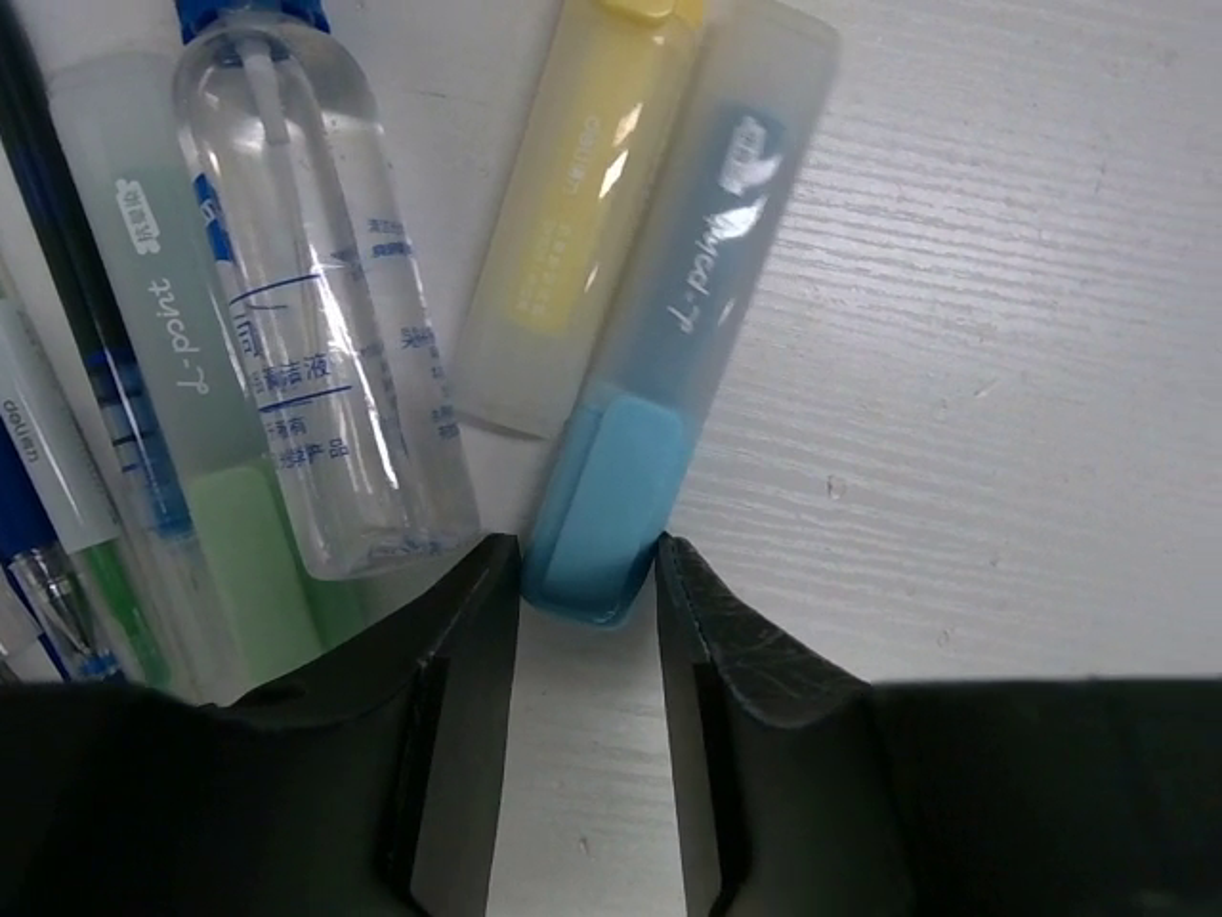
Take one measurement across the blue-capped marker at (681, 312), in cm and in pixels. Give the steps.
Physical size ~ 2.4 cm
Opposite edges: (622, 291), (736, 333)
Apparent size = sqrt((736 - 622)**2 + (333 - 291)**2) = 121 px
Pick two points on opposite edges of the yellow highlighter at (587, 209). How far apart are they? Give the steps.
Physical size ~ 2.4 cm
Opposite edges: (510, 185), (636, 224)
Apparent size = sqrt((636 - 510)**2 + (224 - 185)**2) = 132 px
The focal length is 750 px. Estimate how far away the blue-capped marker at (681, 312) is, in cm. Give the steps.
Depth = focal length * physical size / apparent size = 750 * 2.4 / 121 = 14.9 cm
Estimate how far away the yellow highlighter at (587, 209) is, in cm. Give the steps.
Depth = focal length * physical size / apparent size = 750 * 2.4 / 132 = 13.6 cm
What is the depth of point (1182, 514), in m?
0.156
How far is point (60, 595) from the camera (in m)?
0.144
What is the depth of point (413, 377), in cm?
12.8
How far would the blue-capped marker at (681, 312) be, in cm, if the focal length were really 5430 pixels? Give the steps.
Depth = focal length * physical size / apparent size = 5430 * 2.4 / 121 = 107.7 cm
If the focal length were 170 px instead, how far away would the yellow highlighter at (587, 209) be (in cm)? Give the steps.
Depth = focal length * physical size / apparent size = 170 * 2.4 / 132 = 3.1 cm
